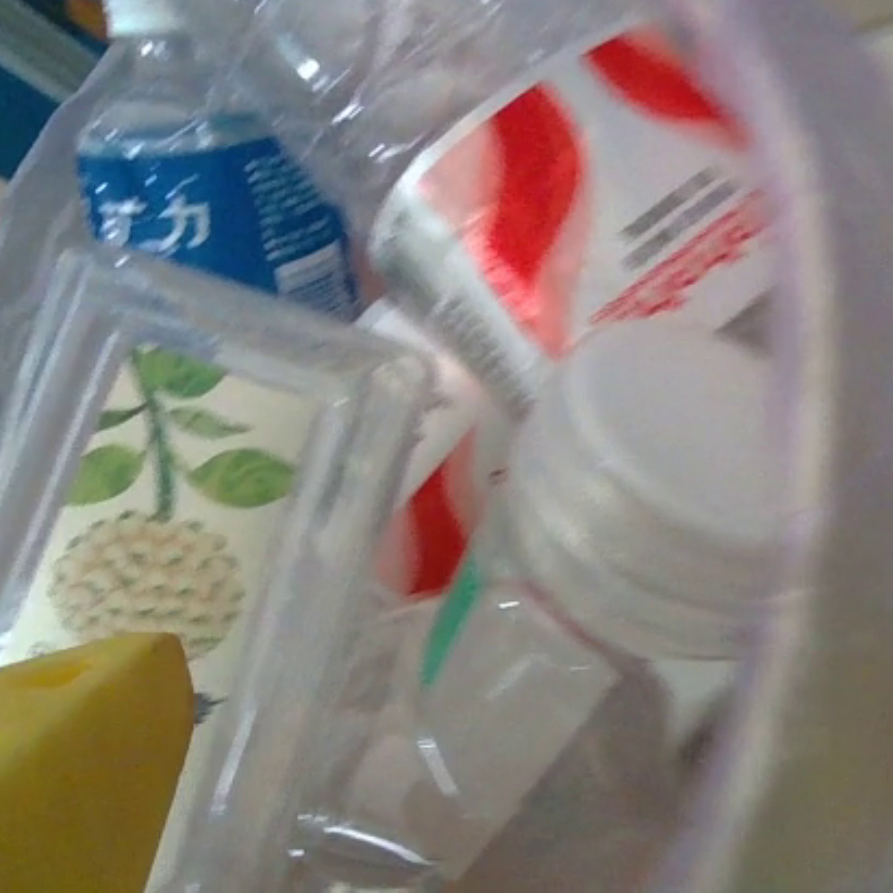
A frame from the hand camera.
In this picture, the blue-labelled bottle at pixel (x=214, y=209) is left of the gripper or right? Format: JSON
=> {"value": "left"}
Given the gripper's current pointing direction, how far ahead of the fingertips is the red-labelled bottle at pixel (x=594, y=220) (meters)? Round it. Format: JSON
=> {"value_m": 0.05}
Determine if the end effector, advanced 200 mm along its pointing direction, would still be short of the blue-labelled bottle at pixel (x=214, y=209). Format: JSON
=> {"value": false}
